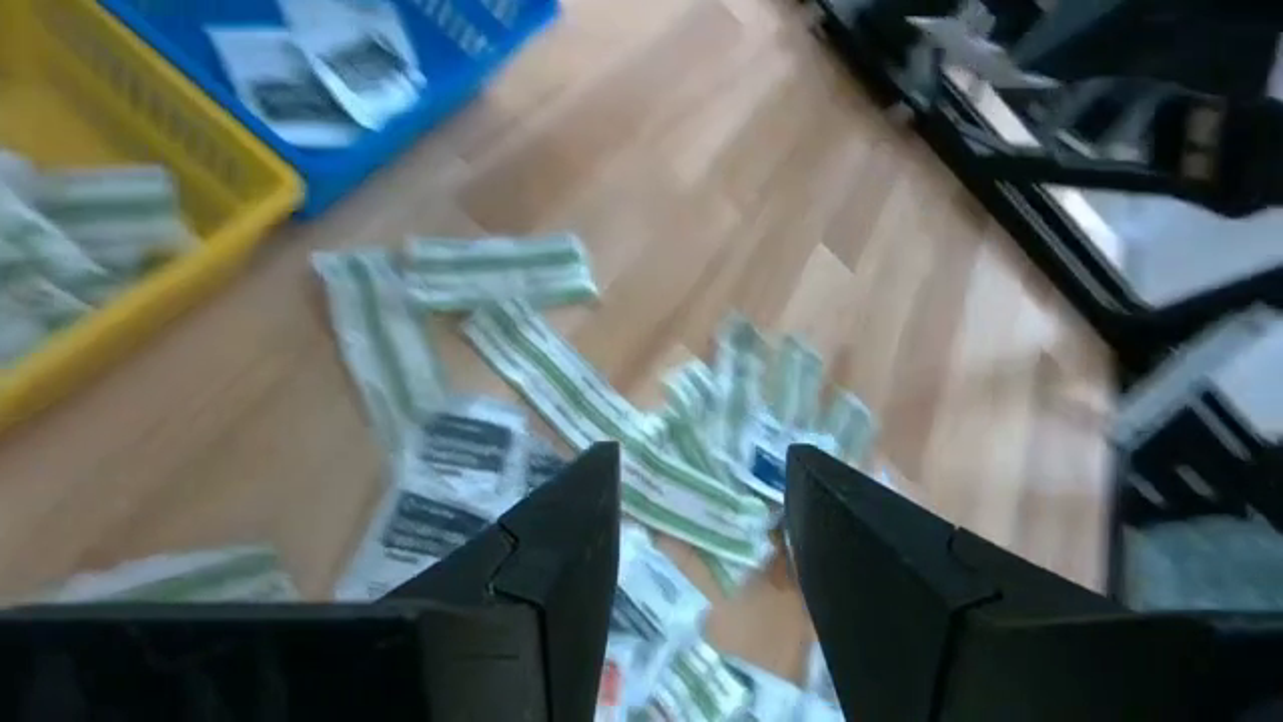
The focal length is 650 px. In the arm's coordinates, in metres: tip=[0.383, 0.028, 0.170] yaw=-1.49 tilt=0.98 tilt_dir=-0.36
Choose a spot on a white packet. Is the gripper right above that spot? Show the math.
White packet: at (462, 464)
Going straight down, the gripper lands at: (431, 605)
Error right in the picture ≈ 0.002 m
Error up in the picture ≈ 0.051 m
Picture right, in the arm's axes = (cos(yaw), sin(yaw)) = (cos(-1.49), sin(-1.49)) = (0.081, -0.997)
Picture up, in the arm's axes = (-sin(yaw), cos(yaw)) = (0.997, 0.081)
Move = error right * picture right + error up * picture up = 0.002 * (0.081, -0.997) + 0.051 * (0.997, 0.081) = (0.051, 0.002) m
Target = tip + move = (0.383, 0.028) + (0.051, 0.002) = (0.434, 0.030) m
Length of the move = sqrt(0.051^2 + 0.002^2) = 0.051 m
Lined up (within 0.02 m)? 0.051 >= 0.02, so no
